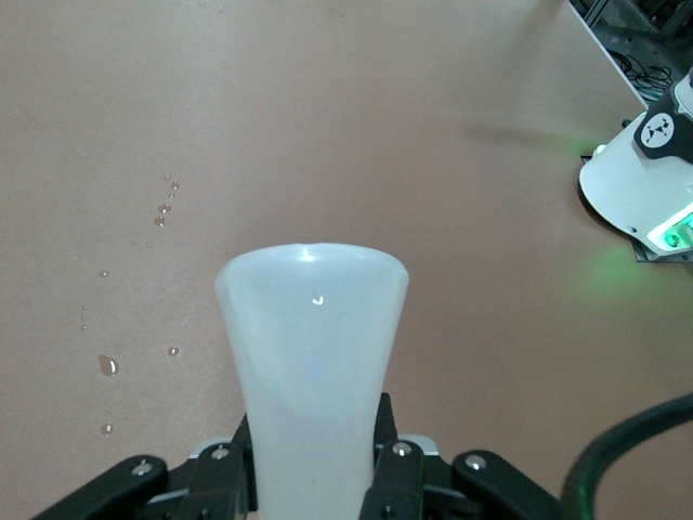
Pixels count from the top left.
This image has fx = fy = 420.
Q1. Kindly provide the distance between the sauce at (311, 367) and point (644, 377).
(A) 0.66 m
(B) 0.45 m
(C) 0.30 m
A1. B

Q2. The sauce at (311, 367) and point (393, 400): which is further from the camera?
(A) point (393, 400)
(B) the sauce at (311, 367)
A2. A

Q3. Roughly how far is point (80, 363) from point (375, 304) in the actual scene?
(A) 0.30 m
(B) 0.15 m
A3. A

Q4. Need the closer of point (375, 304) and point (644, 377) to the camera.
(A) point (375, 304)
(B) point (644, 377)
A4. A

Q5. What's the camera's distance to point (79, 300)?
(A) 0.35 m
(B) 0.57 m
A5. A

Q6. depth of point (80, 363)
(A) 0.33 m
(B) 0.15 m
(C) 0.07 m
(D) 0.03 m
A6. A

Q7. How far from point (393, 400) is point (376, 341)?
(A) 2.49 m
(B) 1.16 m
(C) 0.25 m
(D) 0.54 m
A7. C

Q8. what is distance of point (165, 372) to the camera
(A) 0.34 m
(B) 0.23 m
(C) 0.11 m
(D) 0.16 m
A8. A

